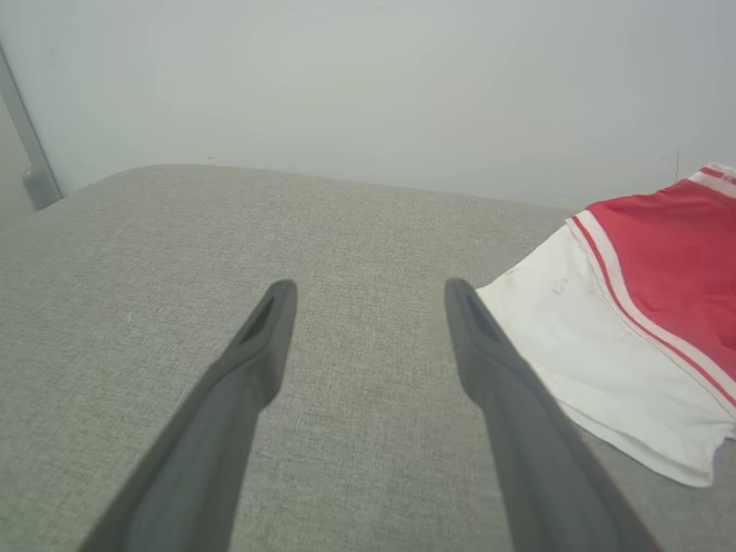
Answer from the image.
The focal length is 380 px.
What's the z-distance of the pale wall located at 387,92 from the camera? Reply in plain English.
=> About 51.1 cm.
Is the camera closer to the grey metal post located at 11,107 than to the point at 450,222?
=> no
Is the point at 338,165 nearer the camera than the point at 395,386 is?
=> no
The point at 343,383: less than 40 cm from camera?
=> yes
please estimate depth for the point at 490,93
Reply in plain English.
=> The depth is 48.5 cm.
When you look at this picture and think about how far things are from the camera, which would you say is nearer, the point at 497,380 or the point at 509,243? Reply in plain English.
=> The point at 497,380, it seems.
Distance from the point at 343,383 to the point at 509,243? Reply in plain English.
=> Approximately 19.5 cm.
